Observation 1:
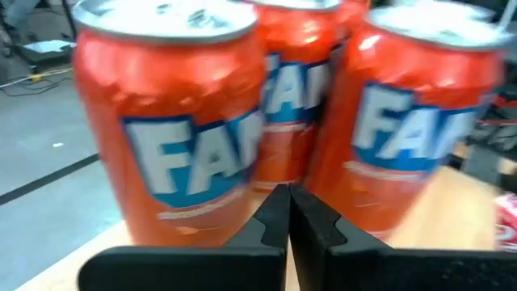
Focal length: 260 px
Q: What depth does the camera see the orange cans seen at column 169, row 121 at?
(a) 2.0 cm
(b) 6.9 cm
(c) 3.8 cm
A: b
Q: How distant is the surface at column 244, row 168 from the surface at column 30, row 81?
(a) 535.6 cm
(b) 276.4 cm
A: b
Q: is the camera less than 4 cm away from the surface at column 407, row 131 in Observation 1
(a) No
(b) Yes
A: a
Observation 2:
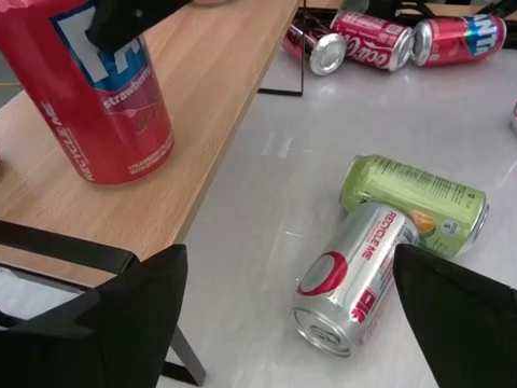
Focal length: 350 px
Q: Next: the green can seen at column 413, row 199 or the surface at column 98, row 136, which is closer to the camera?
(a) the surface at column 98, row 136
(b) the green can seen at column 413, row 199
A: a
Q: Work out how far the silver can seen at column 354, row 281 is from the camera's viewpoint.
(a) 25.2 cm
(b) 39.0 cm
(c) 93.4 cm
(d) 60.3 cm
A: a
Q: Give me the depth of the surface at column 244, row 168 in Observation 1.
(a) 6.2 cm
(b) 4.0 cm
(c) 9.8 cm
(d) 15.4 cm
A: c
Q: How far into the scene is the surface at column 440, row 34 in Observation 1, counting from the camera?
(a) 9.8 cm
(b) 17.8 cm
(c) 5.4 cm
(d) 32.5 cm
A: a
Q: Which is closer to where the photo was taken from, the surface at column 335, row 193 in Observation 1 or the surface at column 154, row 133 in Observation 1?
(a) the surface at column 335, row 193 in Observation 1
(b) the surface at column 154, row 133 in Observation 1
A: b
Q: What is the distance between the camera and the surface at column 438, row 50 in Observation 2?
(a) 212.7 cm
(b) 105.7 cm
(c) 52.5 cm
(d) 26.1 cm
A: c
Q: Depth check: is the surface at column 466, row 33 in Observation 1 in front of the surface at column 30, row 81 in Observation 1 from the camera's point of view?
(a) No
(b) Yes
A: b
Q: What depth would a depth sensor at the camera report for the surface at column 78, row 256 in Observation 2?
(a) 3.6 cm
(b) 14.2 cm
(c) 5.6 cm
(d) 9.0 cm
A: b
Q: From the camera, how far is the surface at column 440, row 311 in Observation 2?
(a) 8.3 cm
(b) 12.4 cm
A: a
